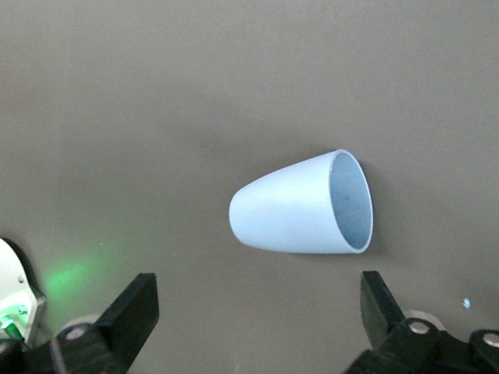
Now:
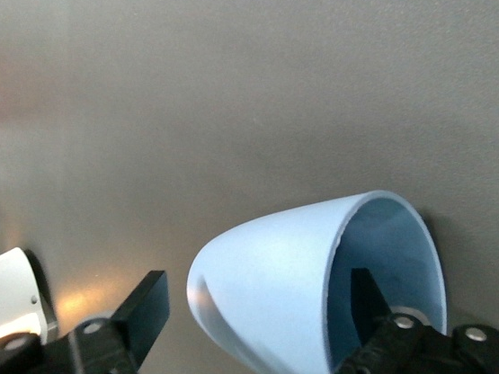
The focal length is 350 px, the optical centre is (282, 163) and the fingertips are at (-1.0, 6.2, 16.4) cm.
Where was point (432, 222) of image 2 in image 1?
[364, 167]
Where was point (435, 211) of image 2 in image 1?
[366, 161]
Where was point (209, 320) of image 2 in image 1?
[254, 239]
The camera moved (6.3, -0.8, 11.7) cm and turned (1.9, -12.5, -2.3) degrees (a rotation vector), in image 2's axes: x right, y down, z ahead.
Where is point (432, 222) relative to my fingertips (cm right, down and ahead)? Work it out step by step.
In image 1: (364, 167)
Lens distortion: small
With the camera's turn undone = (364, 167) rotated by (-1.9, 12.5, 2.3) degrees = (450, 185)
Disparity in y = 185 − 222 = -37 px
Pixels from centre = 185 − 163 = 22 px
Depth = (focal length × move down − pixels from centre × move ahead) / disparity = (350 × (-0.8) − 22 × 11.7) / (-37) = (-280 − 257.4) / (-37) = -537.4 / (-37) = 14.5 cm
Right of the camera = (x − centre x) × depth / focal length = (432 − 282) × 14.5 / 350 = 6.2 cm
Down from the camera = (y − centre y) × depth / focal length = (222 − 163) × 14.5 / 350 = 2.4 cm
Offset = (right, down, depth) − fingertips = (6.2, 2.4, 14.5) − (-1.0, 6.2, 16.4) = (7.2, -3.8, -1.9) cm
Would closing now pinch that exact spot? no
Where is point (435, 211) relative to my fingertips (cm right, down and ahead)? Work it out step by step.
In image 1: (366, 161)
Lens distortion: small
With the camera's turn undone = (366, 161) rotated by (-1.9, 12.5, 2.3) degrees = (453, 178)
Disparity in y = 178 − 211 = -33 px
Pixels from centre = 178 − 163 = 15 px
Depth = (focal length × move down − pixels from centre × move ahead) / disparity = (350 × (-0.8) − 15 × 11.7) / (-33) = (-280 − 175.5) / (-33) = -455.5 / (-33) = 13.8 cm
Right of the camera = (x − centre x) × depth / focal length = (435 − 282) × 13.8 / 350 = 6.0 cm
Down from the camera = (y − centre y) × depth / focal length = (211 − 163) × 13.8 / 350 = 1.9 cm
Offset = (right, down, depth) − fingertips = (6.0, 1.9, 13.8) − (-1.0, 6.2, 16.4) = (7.0, -4.3, -2.6) cm
Would closing now pinch that exact spot? no
